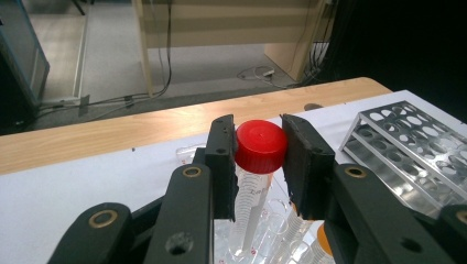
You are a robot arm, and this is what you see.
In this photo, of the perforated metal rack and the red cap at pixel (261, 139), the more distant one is the perforated metal rack.
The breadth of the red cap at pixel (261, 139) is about 20 millimeters.
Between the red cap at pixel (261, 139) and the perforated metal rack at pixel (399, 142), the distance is 261 millimeters.
